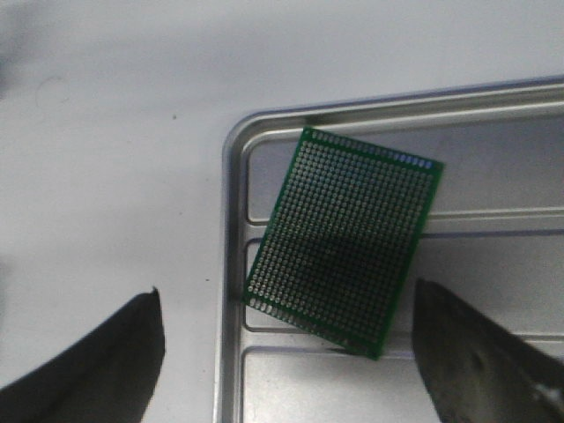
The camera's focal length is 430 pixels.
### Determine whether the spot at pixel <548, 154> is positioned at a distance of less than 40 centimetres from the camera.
yes

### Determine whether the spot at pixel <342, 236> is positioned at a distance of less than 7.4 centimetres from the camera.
no

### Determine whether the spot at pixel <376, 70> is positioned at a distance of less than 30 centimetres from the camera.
yes

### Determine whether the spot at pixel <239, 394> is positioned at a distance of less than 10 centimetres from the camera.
no

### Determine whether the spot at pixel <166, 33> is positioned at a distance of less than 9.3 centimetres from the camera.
no

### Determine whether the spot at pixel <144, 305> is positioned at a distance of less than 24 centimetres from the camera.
yes

